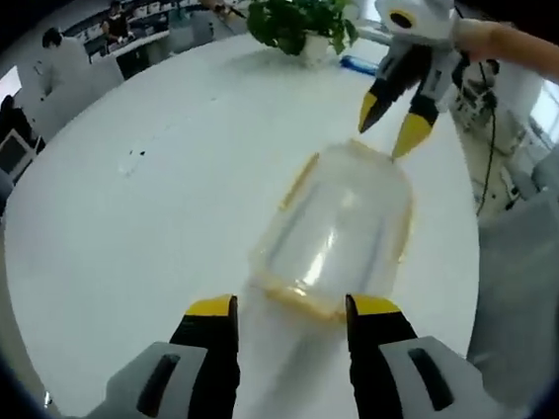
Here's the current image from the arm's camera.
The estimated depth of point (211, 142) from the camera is thirty-two centimetres.
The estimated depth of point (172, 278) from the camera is twenty centimetres.
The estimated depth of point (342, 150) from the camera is thirty-two centimetres.
